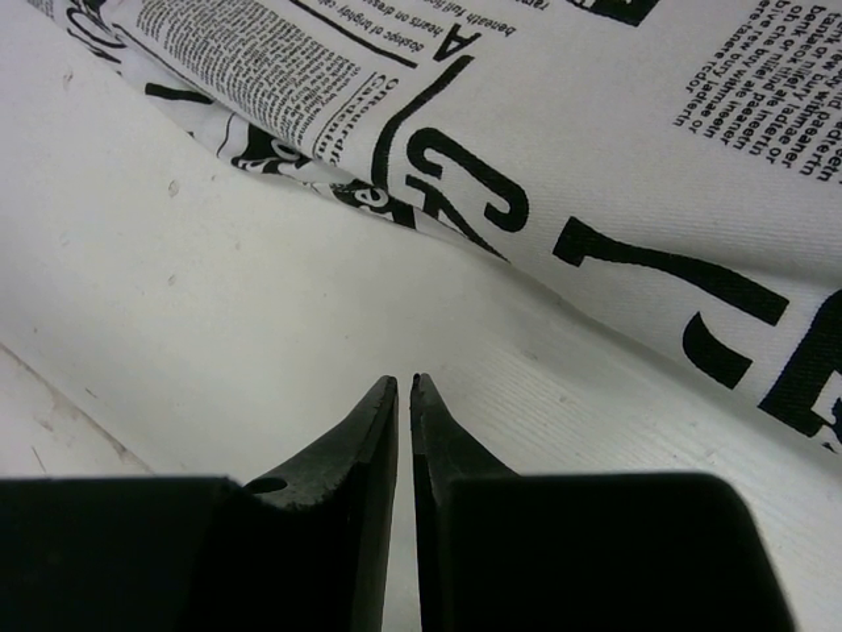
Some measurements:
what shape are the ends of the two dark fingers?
They taper to narrow points.
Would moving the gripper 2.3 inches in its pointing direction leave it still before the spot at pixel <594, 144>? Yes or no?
No
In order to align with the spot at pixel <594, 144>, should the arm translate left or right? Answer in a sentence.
The spot at pixel <594, 144> is positioned to the gripper's right.
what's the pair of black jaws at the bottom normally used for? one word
Gripping
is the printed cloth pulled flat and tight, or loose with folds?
It's lying loose, with some folds in it.
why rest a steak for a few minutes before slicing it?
So it keeps more juice
